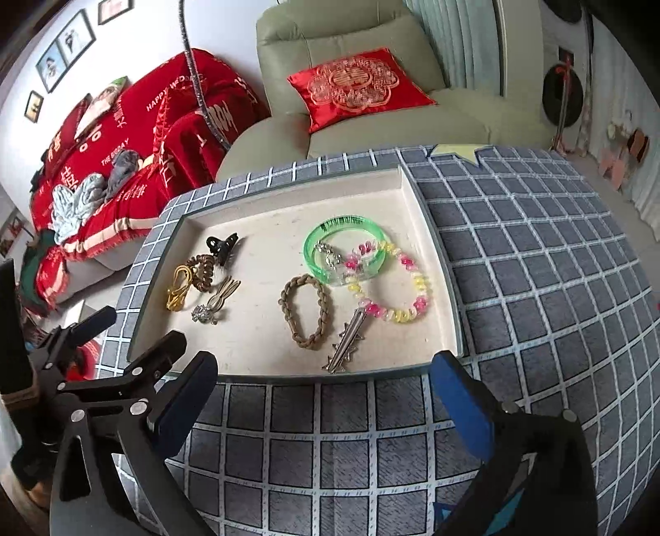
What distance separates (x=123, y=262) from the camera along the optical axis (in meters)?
1.049

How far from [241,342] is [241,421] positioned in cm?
6.8

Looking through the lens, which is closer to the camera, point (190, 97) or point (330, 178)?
point (330, 178)

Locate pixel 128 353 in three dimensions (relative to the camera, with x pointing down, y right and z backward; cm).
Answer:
(7.1, -19.3, -18.9)

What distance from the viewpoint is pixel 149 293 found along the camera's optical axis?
234mm

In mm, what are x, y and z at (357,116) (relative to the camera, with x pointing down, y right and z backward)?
(-483, 100, -625)

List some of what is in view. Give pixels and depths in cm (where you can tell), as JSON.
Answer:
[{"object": "silver spiked hair clip", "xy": [346, 344], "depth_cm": 18.0}, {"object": "tan braided bracelet", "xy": [307, 311]}, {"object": "grey grid-patterned cloth", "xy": [536, 264], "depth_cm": 17.7}, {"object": "translucent green bangle", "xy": [346, 248]}]

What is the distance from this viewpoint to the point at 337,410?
161mm

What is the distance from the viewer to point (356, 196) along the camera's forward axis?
276mm

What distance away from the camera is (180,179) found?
2.374ft

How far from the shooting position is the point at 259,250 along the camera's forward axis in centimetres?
26.3

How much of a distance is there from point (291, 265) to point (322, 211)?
7.7 centimetres

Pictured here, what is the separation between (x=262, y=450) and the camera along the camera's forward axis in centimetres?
15.4

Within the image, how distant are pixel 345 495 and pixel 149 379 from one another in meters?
0.142

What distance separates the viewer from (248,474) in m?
0.144

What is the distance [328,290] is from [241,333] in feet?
0.280

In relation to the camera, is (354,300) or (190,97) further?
(190,97)

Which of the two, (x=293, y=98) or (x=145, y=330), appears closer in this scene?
(x=145, y=330)
